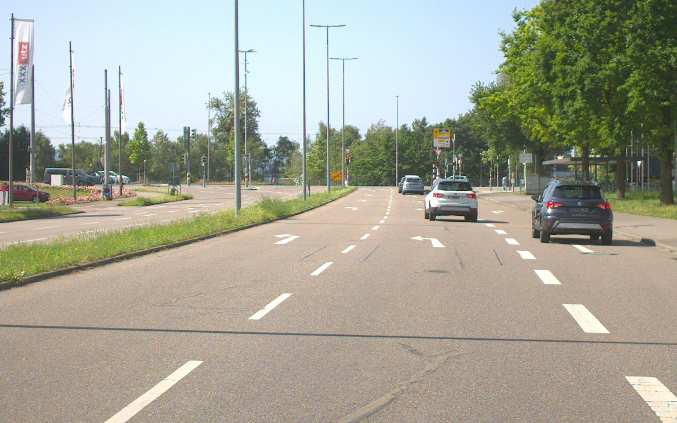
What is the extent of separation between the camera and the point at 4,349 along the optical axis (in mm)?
11425

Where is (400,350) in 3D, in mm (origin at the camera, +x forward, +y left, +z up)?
(11793, -545, -1213)

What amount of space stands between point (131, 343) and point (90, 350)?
0.59 metres

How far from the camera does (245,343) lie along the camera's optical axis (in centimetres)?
1217

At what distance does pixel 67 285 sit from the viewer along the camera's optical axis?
688 inches

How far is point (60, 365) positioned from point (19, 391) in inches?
50.7

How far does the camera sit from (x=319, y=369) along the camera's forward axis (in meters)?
10.7

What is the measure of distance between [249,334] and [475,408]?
4.14 meters

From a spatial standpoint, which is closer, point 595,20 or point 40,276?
point 40,276

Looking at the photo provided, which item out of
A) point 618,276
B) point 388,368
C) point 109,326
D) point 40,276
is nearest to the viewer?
point 388,368

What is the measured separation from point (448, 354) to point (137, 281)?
25.2 ft

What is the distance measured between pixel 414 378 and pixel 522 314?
5.02 m

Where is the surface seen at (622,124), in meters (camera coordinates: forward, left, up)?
(65.32, -13.84, 4.21)

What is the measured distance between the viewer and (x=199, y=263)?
21948mm

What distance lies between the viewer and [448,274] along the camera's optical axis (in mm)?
20453

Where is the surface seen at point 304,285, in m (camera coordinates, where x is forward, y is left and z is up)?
(18.15, 0.47, -1.00)

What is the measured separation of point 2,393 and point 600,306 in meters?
8.83

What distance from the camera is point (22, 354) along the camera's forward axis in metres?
11.1

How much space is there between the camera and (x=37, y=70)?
78.5 meters

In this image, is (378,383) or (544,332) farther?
(544,332)

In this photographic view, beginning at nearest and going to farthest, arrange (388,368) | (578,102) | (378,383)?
(378,383)
(388,368)
(578,102)

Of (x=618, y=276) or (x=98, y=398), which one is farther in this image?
(x=618, y=276)

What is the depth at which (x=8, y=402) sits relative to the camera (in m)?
8.84
